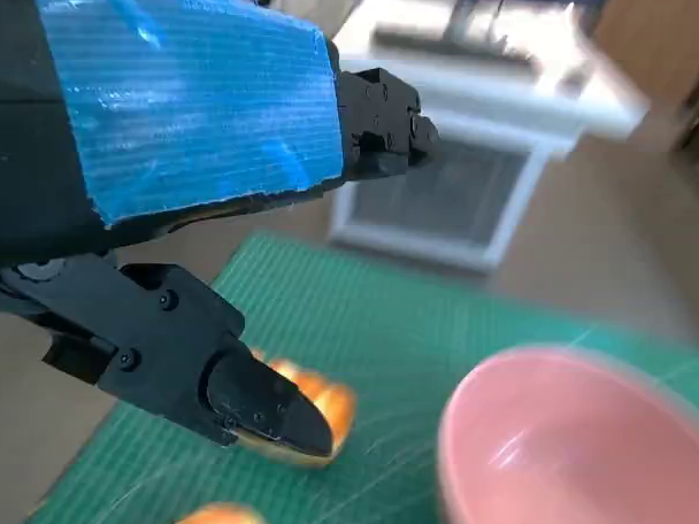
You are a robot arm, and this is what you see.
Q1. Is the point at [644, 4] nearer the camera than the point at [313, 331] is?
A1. No

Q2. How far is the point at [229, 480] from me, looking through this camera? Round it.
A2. 12 in

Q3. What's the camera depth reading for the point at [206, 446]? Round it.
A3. 13 in

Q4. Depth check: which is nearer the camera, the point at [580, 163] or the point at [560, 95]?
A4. The point at [560, 95]

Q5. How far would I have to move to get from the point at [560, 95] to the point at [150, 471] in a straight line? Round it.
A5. 34 in

